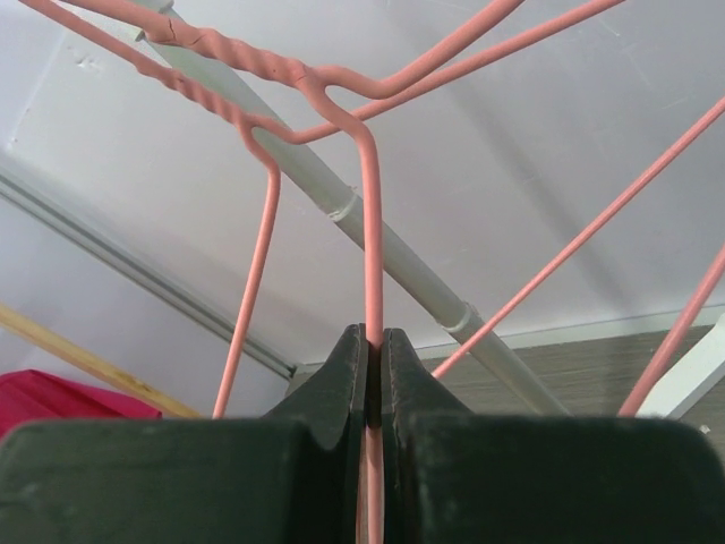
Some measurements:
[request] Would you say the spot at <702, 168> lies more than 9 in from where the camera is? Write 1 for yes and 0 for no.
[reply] 1
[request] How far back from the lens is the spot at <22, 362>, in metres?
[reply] 0.731 m
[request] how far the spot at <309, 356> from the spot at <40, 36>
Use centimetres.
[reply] 62.8 cm
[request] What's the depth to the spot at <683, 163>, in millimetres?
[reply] 374 mm
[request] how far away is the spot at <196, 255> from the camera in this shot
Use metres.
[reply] 0.779 m
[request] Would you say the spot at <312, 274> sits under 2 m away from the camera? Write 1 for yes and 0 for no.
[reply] 1
